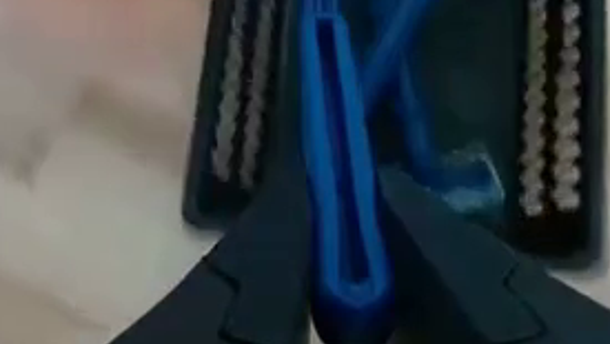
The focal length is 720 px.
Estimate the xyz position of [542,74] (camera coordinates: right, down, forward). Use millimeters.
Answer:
(76, -32, 234)

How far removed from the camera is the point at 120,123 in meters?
0.26

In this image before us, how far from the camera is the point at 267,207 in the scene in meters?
0.09

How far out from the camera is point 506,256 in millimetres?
77

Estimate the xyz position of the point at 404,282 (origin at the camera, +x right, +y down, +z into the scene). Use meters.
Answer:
(0.011, 0.012, 0.084)

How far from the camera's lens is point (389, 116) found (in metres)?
0.25

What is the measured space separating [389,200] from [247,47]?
0.475 feet

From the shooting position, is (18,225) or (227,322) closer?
(227,322)

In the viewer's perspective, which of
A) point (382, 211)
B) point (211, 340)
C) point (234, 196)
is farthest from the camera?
point (234, 196)

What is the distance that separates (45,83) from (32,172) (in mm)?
34

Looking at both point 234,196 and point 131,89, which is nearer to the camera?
point 234,196

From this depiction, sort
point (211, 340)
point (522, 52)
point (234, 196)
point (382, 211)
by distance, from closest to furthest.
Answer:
point (211, 340)
point (382, 211)
point (234, 196)
point (522, 52)

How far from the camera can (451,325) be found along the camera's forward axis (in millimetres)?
71

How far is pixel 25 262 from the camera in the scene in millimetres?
259

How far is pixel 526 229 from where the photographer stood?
0.23m

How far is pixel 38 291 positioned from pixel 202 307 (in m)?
0.21

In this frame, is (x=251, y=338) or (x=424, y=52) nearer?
(x=251, y=338)

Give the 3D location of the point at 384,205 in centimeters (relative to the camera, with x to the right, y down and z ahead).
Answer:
(1.0, 0.4, 9.3)

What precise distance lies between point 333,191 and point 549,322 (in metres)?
0.04

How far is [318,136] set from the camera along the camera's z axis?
0.11m

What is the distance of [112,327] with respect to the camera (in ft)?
0.83

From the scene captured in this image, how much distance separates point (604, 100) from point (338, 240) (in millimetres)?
136
